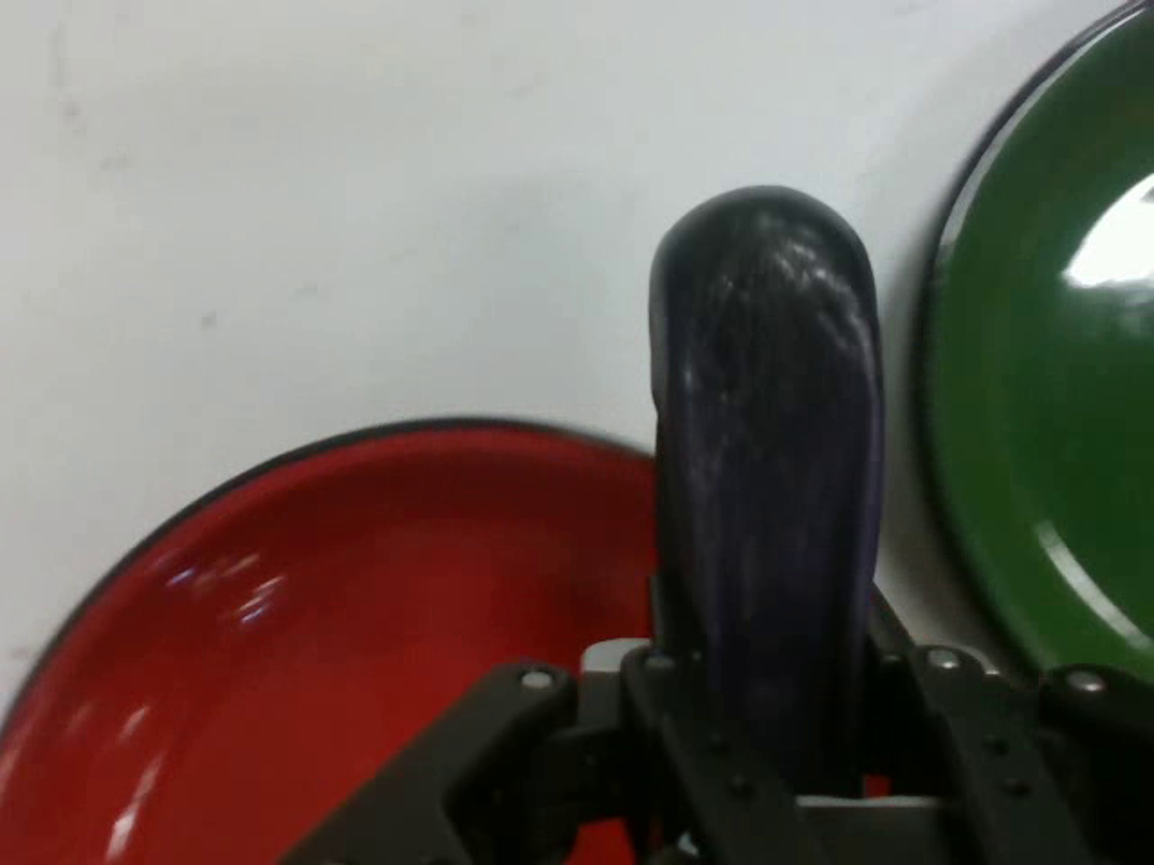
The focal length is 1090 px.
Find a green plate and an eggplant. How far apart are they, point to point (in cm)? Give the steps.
Green plate: pixel (1048, 395), depth ≈ 27.9 cm
Eggplant: pixel (769, 469), depth ≈ 15.1 cm
Difference across the image ≈ 9.4 cm
Depth difference = 27.9 − 15.1 = 12.8 cm
Distance = √(difference across the image² + depth difference²) = √(9.4² + 12.8²) = 15.9 cm
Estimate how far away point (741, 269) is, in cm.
14.9
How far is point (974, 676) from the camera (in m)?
0.132
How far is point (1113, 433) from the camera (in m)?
0.278
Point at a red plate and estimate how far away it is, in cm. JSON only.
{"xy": [323, 613], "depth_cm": 29.2}
